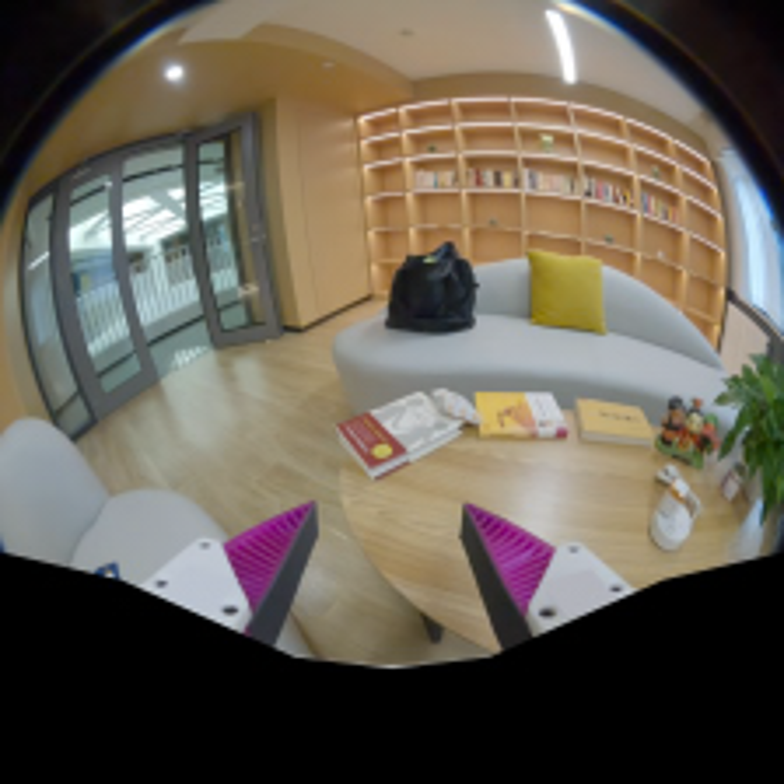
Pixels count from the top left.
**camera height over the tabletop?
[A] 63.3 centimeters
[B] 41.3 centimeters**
[B]

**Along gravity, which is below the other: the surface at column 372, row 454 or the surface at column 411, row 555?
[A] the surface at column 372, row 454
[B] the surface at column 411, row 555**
[B]

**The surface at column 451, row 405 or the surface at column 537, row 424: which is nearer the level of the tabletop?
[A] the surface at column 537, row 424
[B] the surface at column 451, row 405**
[A]

